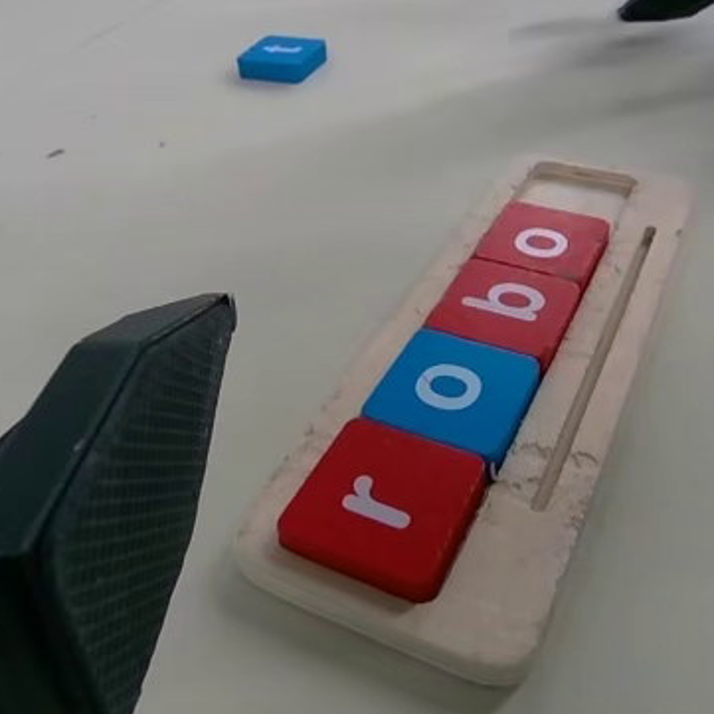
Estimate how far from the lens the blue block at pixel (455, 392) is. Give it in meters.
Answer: It's 0.180 m away.
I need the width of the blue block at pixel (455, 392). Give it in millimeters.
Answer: Maybe 35 mm.
